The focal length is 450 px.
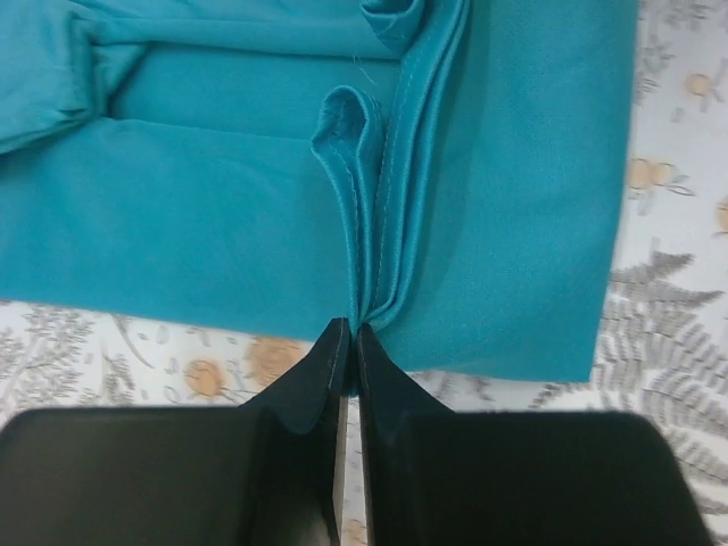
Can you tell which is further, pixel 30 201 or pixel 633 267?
pixel 30 201

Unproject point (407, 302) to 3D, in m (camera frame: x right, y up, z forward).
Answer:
(0.021, -0.010, 0.178)

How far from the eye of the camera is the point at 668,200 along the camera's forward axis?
187 millimetres

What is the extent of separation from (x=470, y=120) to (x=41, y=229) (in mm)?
215

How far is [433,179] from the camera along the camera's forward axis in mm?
182

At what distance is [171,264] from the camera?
215 millimetres

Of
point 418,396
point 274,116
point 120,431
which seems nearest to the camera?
point 120,431

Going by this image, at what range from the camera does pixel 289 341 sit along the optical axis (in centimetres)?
21.5

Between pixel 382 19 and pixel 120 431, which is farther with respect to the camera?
pixel 382 19

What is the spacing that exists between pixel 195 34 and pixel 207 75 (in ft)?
0.058

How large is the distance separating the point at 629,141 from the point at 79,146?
0.831ft

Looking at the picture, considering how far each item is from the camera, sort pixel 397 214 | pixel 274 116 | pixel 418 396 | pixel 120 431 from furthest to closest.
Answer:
1. pixel 274 116
2. pixel 397 214
3. pixel 418 396
4. pixel 120 431

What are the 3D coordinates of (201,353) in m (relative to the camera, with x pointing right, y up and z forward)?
(-0.076, -0.038, 0.222)

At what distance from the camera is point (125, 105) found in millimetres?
215

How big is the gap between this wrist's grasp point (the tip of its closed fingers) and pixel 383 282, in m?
0.022

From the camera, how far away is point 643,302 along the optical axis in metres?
0.190

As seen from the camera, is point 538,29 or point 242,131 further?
point 242,131

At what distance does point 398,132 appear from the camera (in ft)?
0.548

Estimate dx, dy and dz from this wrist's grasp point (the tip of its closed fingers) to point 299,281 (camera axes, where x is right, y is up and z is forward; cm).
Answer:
(-2.4, 1.6, 5.6)

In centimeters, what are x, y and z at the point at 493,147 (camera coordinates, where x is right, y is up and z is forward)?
(5.7, 5.4, 18.3)

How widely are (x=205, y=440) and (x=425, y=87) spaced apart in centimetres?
16.1

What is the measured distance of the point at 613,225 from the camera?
0.606ft

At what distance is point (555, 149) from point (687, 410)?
0.410ft

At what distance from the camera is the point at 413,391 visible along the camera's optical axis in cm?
8.6

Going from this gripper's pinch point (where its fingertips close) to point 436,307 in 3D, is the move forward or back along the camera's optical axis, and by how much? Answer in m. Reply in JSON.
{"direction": "forward", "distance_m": 0.031}

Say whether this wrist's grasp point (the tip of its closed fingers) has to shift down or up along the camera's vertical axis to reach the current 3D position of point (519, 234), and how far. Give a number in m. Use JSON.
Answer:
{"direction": "up", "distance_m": 0.035}

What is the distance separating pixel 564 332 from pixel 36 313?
0.264 meters
